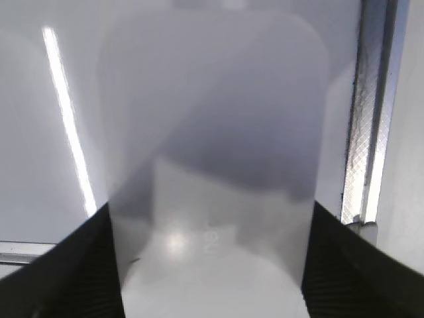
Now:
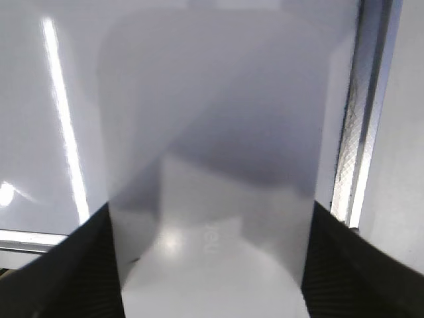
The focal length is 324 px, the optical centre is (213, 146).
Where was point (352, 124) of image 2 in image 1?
[363, 101]
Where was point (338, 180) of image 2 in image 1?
[350, 168]
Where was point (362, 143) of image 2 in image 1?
[375, 123]
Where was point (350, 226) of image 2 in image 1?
[365, 219]
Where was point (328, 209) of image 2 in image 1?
[339, 203]
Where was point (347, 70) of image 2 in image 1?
[354, 37]
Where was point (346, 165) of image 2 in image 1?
[358, 150]
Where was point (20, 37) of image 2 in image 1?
out of view
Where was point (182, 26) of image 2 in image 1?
out of view
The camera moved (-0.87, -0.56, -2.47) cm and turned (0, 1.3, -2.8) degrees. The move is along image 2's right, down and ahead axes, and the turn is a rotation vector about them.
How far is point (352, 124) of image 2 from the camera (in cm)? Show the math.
In image 1: (363, 101)
Lens distortion: small
Corrected for the turn = (363, 101) rotated by (0, -1.3, 2.8) degrees = (356, 109)
Parallax in y = 109 - 124 = -15 px
Pixels from centre = 109 - 146 = -37 px
Depth = (focal length * move down - pixels from centre * move ahead) / parallax = (324 * (-0.56) - (-37) * (-2.47)) / (-15) = (-181.44 - 91.39) / (-15) = -272.83 / (-15) = 18.2 cm
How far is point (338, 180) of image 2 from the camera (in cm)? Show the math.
In image 1: (350, 168)
Lens distortion: small
Corrected for the turn = (350, 168) rotated by (0, -1.3, 2.8) degrees = (340, 174)
Parallax in y = 174 - 180 = -6 px, too small to triangulate
Depth: about 20.1 cm
